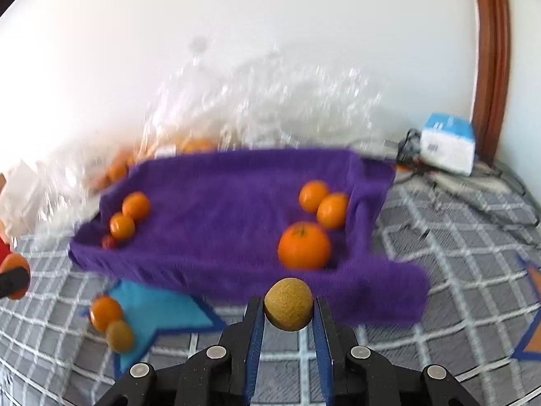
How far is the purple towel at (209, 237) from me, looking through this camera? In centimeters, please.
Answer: 25.2
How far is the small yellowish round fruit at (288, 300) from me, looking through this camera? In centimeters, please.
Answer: 10.6
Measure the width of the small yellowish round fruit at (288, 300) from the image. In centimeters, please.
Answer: 2.1
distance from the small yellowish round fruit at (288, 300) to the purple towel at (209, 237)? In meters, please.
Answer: 0.169
